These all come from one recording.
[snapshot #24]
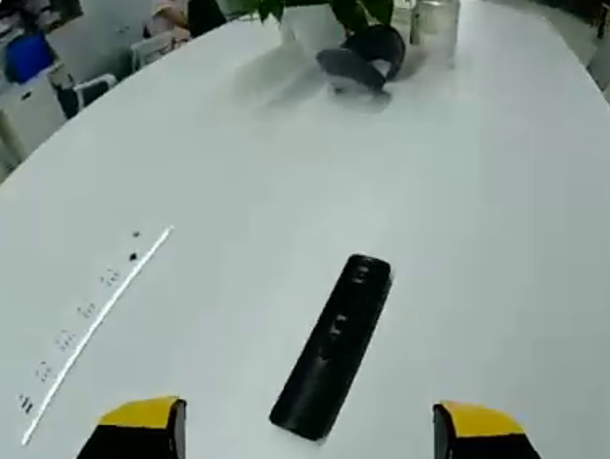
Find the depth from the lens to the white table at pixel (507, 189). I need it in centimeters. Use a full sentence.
The white table at pixel (507, 189) appears at a camera distance of 32.3 centimetres.

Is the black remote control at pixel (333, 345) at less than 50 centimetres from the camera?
yes

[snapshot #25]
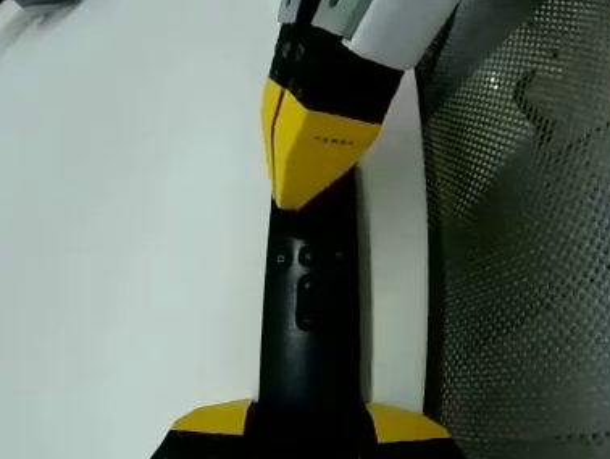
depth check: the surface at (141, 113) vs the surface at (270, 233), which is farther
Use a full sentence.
Depth comparison of the surface at (141, 113) and the surface at (270, 233): the farther is the surface at (141, 113).

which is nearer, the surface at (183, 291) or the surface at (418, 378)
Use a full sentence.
Checking the surface at (183, 291) against the surface at (418, 378), the one with less depth is the surface at (418, 378).

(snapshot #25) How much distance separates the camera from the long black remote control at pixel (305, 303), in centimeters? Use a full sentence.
The scene depth at the long black remote control at pixel (305, 303) is 13.0 centimetres.

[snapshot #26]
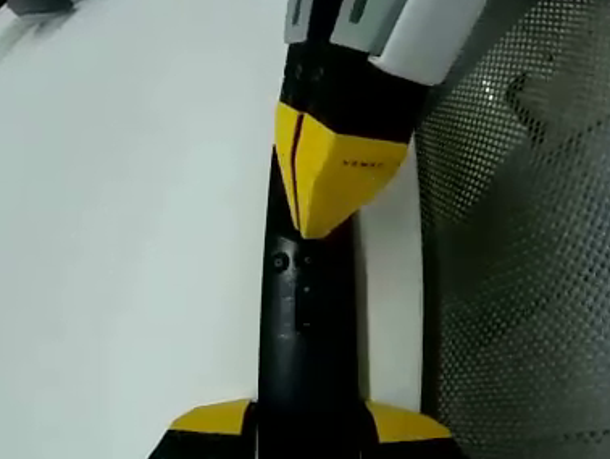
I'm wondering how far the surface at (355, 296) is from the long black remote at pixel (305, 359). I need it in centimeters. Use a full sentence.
The long black remote at pixel (305, 359) and the surface at (355, 296) sit about 3.7 centimetres from each other.

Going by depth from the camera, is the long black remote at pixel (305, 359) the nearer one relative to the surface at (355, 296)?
yes

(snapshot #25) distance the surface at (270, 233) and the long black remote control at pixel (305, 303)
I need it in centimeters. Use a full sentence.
The segment joining the surface at (270, 233) and the long black remote control at pixel (305, 303) has a length of 3.5 centimetres.

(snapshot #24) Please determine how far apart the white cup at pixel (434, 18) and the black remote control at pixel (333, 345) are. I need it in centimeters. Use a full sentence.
As the crow flies, the white cup at pixel (434, 18) to the black remote control at pixel (333, 345) is 60.8 centimetres.

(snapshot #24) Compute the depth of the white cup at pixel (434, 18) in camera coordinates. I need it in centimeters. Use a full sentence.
The camera sees the white cup at pixel (434, 18) at a depth of 52.6 centimetres.

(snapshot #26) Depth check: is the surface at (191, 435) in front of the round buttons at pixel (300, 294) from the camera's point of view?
yes

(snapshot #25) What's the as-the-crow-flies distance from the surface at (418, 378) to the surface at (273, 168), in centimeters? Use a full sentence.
Measured point to point, the surface at (418, 378) and the surface at (273, 168) are 10.2 centimetres apart.

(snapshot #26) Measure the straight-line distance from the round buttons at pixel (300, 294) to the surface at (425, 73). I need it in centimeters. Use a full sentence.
The real-world distance between the round buttons at pixel (300, 294) and the surface at (425, 73) is approximately 9.1 centimetres.

